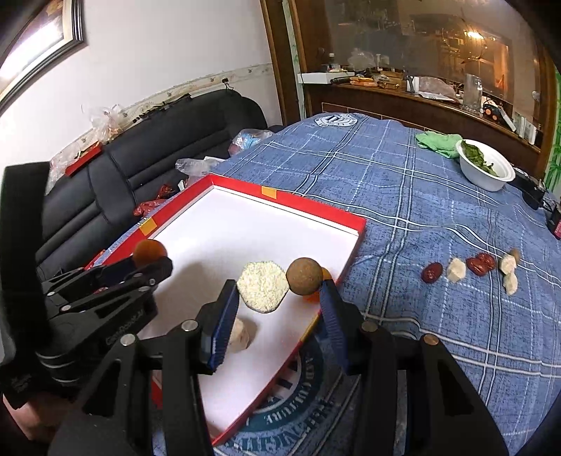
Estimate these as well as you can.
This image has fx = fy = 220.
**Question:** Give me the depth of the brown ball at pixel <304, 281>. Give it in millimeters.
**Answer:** roughly 111 mm

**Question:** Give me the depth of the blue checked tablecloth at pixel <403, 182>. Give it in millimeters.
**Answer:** roughly 305 mm

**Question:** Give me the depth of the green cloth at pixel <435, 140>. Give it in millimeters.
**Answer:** roughly 396 mm

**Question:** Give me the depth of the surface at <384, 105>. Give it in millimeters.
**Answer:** roughly 692 mm

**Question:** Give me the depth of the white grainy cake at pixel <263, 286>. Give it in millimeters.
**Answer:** roughly 113 mm

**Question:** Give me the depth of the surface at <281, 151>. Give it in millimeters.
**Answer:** roughly 440 mm

